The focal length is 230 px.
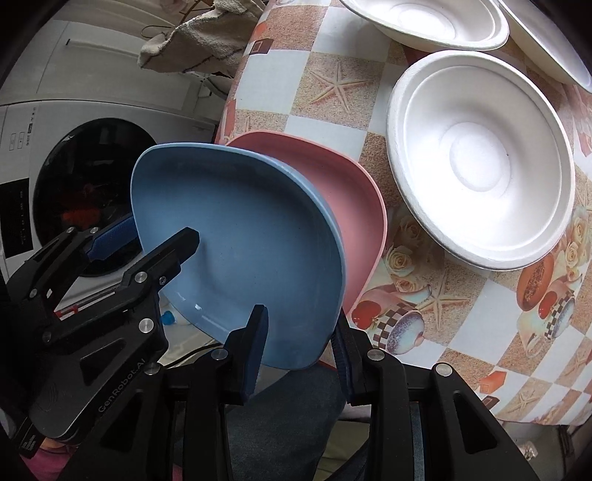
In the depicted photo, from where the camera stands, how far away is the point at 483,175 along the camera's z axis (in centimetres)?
11.2

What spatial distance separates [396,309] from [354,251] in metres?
0.059

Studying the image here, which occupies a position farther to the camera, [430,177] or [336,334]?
[430,177]

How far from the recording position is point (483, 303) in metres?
0.128

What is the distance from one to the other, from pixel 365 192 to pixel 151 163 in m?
0.123

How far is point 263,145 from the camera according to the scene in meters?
0.144

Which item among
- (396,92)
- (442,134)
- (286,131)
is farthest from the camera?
(286,131)

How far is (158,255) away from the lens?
3.96 inches

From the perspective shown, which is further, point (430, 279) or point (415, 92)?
point (430, 279)

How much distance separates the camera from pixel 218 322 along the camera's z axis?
0.482 feet

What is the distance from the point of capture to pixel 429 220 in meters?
0.100

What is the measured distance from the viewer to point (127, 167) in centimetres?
51.7

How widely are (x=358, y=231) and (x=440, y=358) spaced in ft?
0.426

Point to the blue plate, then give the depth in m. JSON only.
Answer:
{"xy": [237, 237], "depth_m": 0.128}

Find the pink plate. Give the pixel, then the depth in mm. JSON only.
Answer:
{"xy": [355, 192], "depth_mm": 134}

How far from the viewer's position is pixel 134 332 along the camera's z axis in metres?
0.069

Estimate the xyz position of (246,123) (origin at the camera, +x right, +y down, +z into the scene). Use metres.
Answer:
(-0.043, -0.109, 0.168)

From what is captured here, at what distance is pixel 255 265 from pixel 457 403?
12.1 centimetres

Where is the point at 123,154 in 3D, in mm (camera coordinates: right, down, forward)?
(-513, -287, 478)
